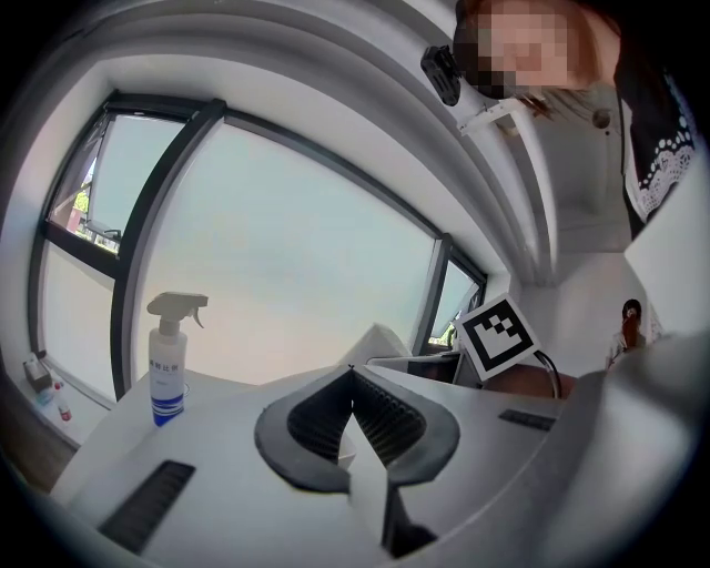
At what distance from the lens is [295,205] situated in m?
0.720

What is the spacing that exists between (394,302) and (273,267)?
0.720 meters

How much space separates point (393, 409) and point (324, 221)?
32.69 inches

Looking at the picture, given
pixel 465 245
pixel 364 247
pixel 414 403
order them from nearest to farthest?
pixel 414 403 → pixel 364 247 → pixel 465 245

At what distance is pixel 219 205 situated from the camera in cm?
56.3

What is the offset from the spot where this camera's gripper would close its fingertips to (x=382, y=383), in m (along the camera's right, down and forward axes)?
(0.008, -0.002, -0.031)

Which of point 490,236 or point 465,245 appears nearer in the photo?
point 490,236

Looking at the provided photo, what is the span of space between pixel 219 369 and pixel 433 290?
131.5 centimetres

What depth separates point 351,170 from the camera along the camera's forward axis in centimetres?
76.1

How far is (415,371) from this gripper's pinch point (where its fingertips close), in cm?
8.8

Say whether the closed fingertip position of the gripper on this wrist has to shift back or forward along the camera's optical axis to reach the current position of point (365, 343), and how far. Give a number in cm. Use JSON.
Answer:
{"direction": "forward", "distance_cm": 11.1}

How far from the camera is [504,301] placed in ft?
0.419

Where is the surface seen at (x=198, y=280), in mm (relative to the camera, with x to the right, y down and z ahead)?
(-636, -18, 546)

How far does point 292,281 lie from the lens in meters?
0.737

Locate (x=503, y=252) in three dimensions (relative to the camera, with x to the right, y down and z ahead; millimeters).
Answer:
(1326, -282, 1163)

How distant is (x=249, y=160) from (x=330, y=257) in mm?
618

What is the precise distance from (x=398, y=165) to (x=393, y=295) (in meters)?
0.719

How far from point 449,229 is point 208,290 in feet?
4.656

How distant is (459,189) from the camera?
0.770 meters

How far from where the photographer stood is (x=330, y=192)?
793 millimetres

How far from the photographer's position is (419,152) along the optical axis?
0.609m

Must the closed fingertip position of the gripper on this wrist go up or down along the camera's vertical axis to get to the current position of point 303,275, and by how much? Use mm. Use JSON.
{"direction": "up", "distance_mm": 94}

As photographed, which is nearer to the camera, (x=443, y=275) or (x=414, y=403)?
(x=414, y=403)

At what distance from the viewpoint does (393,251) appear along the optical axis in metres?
1.003

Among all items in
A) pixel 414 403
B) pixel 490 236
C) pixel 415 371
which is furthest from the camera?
pixel 490 236

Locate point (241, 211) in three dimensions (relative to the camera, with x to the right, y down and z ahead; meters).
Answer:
(-0.479, -0.317, 0.612)

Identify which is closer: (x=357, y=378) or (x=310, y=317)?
(x=357, y=378)
